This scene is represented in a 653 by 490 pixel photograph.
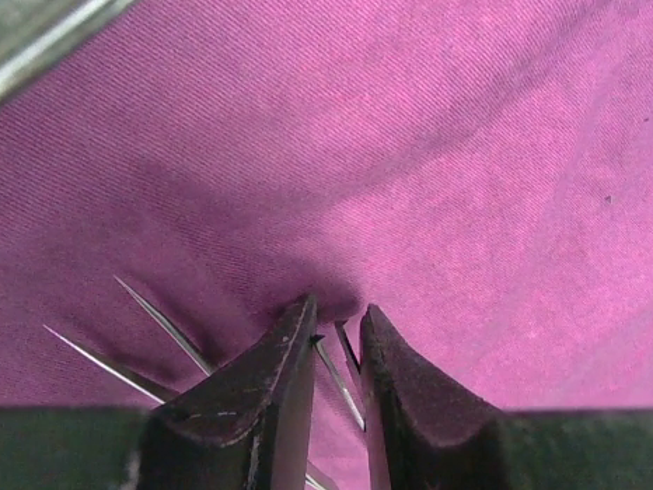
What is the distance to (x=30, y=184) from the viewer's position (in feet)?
0.322

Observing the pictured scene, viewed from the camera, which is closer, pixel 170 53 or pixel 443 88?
pixel 170 53

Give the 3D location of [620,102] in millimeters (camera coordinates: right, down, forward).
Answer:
(85, -41, 155)

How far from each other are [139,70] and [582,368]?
22.3 cm

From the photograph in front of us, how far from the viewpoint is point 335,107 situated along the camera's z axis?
115 mm

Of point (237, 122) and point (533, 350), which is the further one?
point (533, 350)

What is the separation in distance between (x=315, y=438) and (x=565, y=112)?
0.414 ft

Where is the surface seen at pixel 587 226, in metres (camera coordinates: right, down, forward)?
(0.088, -0.006, 0.182)

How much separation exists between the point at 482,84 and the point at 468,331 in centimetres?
8.9

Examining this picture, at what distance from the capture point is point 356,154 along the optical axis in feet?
0.408

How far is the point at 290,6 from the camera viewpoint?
101mm

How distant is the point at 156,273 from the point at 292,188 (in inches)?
1.37

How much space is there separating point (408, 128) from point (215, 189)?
0.046 metres

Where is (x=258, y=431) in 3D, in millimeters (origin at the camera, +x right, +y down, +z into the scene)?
(-8, 22, 64)

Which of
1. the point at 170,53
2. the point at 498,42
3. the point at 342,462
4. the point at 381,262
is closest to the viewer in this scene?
the point at 170,53

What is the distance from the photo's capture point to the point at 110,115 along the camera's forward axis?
9.7cm

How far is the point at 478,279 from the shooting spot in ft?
0.564

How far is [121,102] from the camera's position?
97mm

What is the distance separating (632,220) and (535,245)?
0.046 meters

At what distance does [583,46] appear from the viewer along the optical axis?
138 millimetres

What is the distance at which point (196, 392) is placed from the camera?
0.276 ft

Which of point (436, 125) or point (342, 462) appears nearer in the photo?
point (436, 125)

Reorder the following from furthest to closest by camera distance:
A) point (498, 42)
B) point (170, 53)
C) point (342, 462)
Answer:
1. point (342, 462)
2. point (498, 42)
3. point (170, 53)
